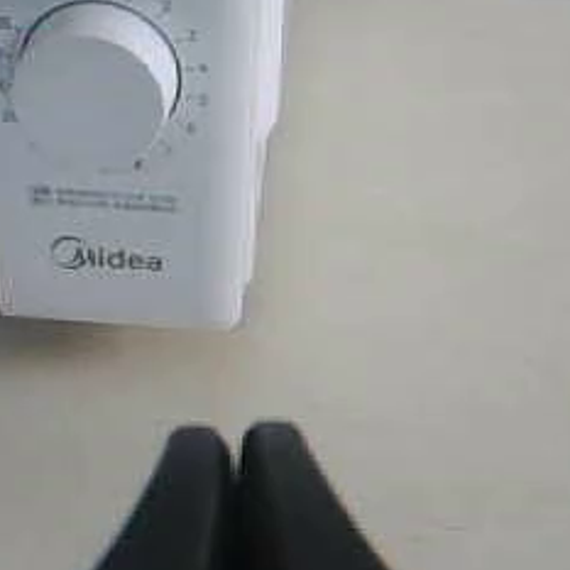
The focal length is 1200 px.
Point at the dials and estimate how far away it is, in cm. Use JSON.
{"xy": [91, 79], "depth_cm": 32.5}
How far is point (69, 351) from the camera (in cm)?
40.9
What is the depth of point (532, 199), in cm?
49.5
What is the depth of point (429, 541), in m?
0.34
